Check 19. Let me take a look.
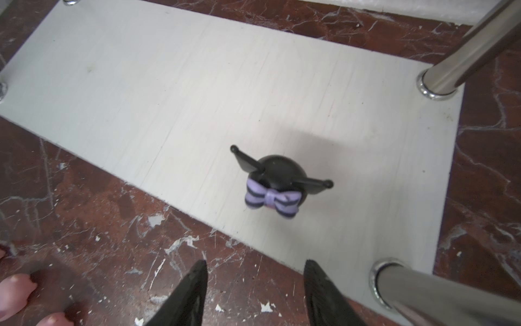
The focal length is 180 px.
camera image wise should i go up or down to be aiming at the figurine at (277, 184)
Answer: Up.
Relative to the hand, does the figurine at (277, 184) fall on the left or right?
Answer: Right.
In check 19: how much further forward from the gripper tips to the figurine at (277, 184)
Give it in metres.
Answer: 0.021 m.
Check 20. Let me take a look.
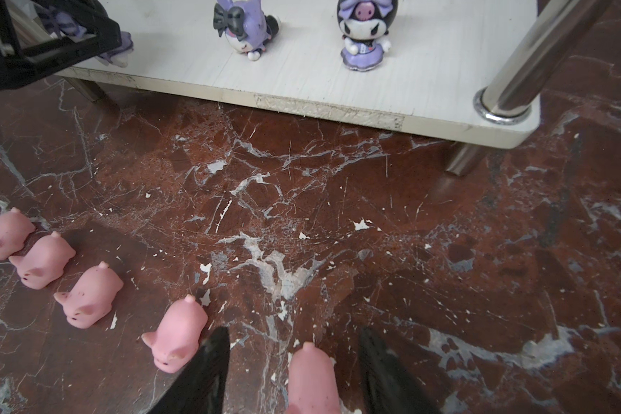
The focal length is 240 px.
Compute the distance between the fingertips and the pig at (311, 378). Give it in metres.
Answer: 0.077 m.
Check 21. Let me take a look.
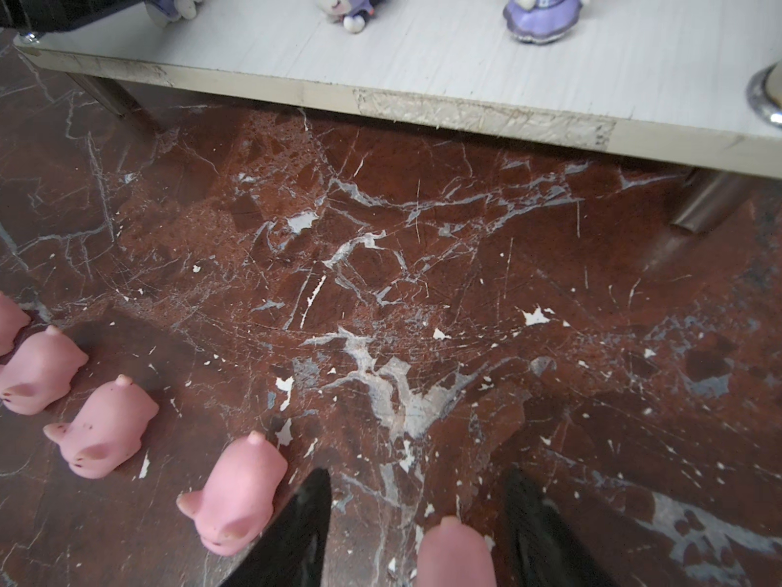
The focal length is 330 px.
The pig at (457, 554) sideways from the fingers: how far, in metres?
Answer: Right 0.018 m.
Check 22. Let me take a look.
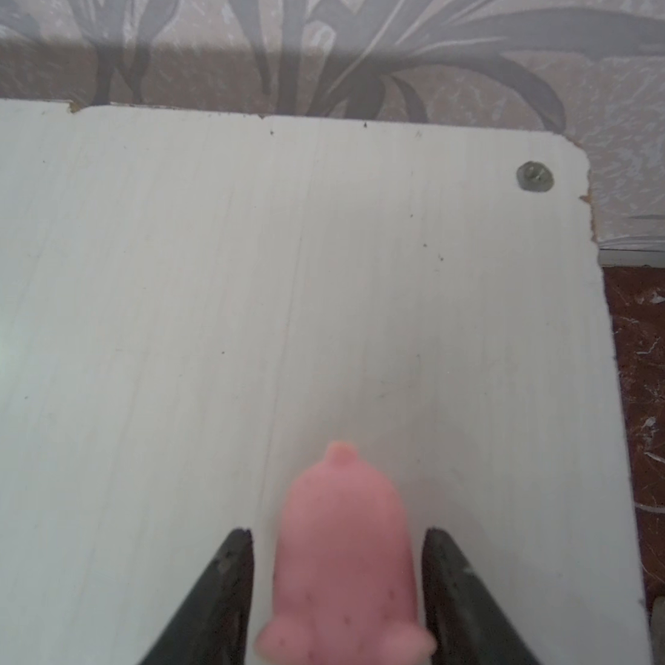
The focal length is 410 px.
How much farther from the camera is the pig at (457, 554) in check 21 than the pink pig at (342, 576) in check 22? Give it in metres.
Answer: 0.043 m.
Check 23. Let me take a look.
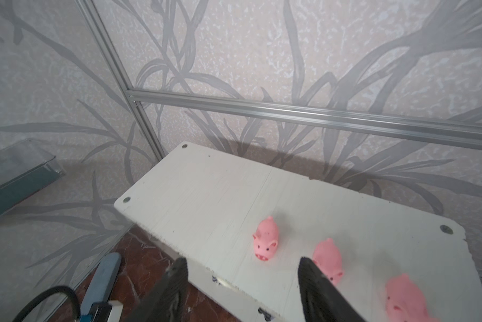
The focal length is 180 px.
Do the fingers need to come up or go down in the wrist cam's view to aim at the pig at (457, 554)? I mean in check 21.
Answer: Down.
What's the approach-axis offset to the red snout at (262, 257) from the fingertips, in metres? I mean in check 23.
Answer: 0.092 m.
